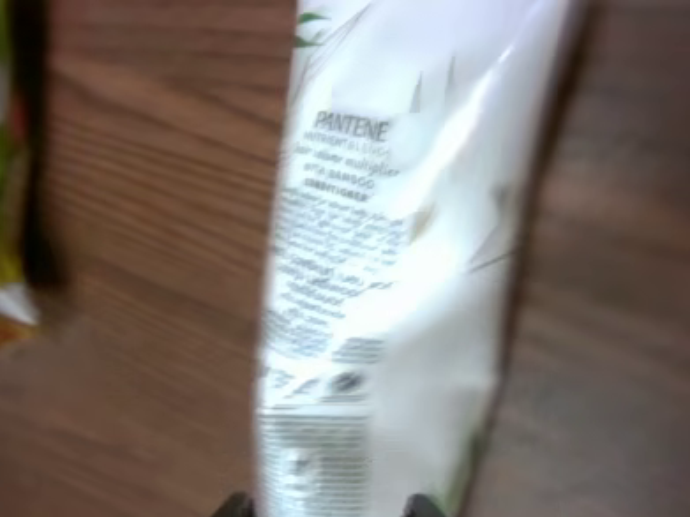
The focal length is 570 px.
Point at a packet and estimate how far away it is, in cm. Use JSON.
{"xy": [424, 73], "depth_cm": 12.0}
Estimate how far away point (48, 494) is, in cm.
31.8
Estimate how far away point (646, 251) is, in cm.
13.1
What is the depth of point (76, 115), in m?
0.20
